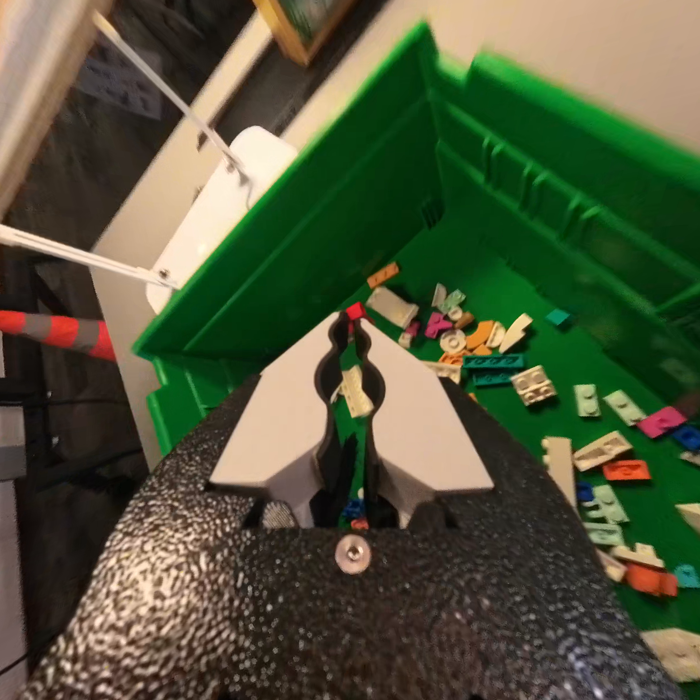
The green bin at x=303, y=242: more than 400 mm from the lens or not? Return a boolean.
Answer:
false
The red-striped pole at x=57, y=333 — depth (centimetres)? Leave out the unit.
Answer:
96.9
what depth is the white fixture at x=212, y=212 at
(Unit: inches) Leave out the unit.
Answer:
12.5
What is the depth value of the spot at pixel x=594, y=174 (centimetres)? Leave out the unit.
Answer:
9.6
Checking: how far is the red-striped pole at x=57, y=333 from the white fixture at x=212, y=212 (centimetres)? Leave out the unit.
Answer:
105.0
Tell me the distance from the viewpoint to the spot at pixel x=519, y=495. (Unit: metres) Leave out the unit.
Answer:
0.062
